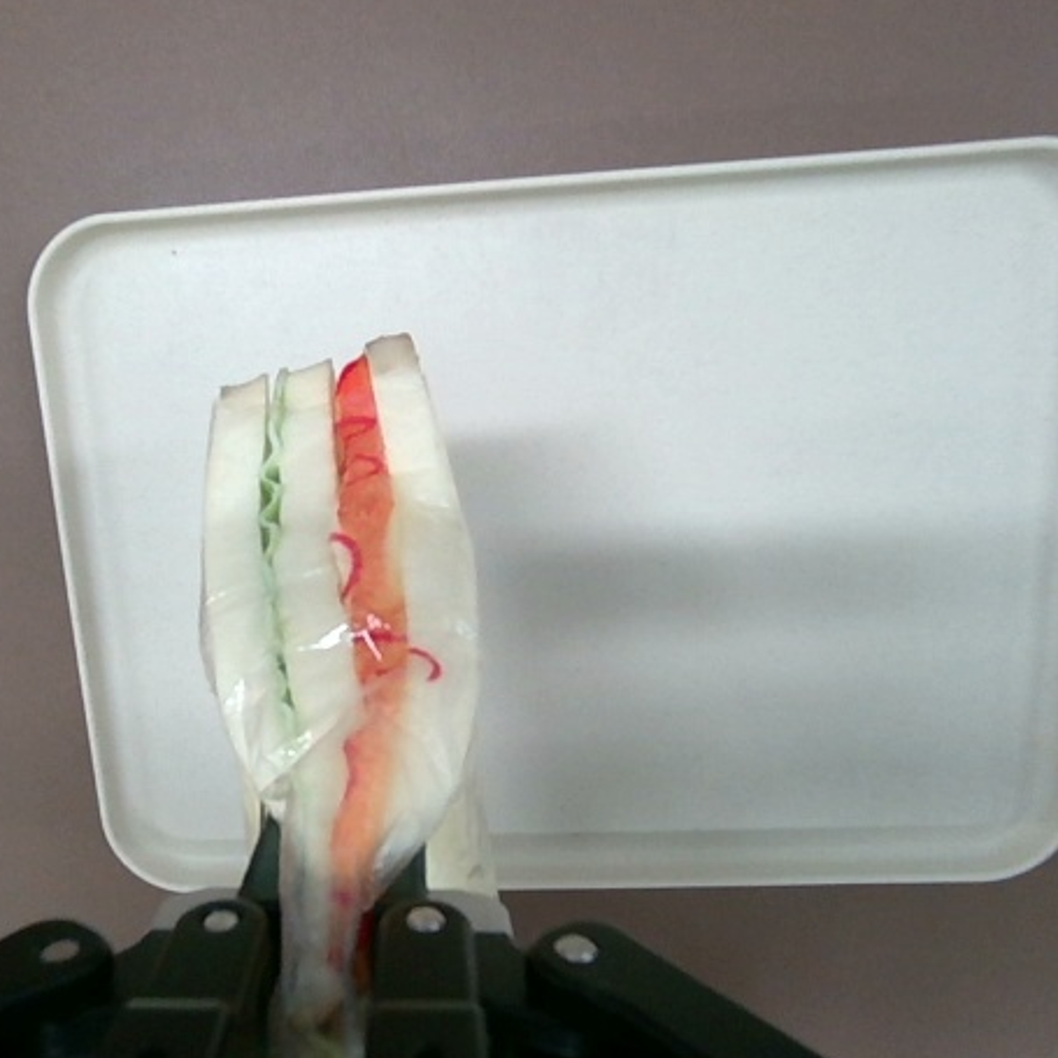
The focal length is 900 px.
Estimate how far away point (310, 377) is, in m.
0.203
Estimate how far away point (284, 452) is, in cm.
18.7
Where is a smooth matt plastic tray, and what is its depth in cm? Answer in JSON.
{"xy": [775, 410], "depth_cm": 32.3}
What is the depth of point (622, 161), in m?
0.310
